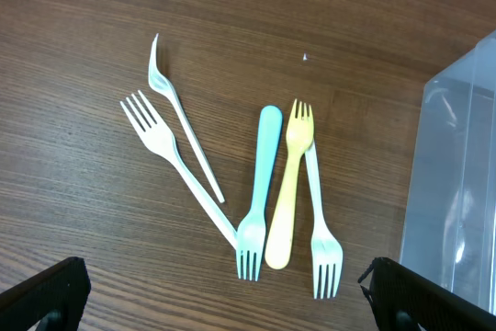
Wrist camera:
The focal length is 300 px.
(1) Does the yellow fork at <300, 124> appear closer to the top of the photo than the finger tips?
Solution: Yes.
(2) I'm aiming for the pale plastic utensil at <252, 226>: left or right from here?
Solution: Right for the pale plastic utensil at <252, 226>.
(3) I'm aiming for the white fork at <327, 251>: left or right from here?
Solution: Right for the white fork at <327, 251>.
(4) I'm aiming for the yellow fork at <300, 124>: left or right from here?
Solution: Right for the yellow fork at <300, 124>.
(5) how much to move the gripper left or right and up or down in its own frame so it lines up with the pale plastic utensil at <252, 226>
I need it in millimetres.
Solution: Move 19 millimetres right and 90 millimetres down.
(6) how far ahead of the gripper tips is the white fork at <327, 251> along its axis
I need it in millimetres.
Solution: About 131 millimetres along the axis.
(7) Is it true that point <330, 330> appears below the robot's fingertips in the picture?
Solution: Yes.
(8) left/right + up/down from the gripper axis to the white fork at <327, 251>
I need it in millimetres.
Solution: Go 85 millimetres right and 110 millimetres down.
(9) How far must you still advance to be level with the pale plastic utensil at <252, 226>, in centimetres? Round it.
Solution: Around 14 centimetres forward.
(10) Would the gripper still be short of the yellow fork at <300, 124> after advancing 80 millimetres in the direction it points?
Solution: Yes
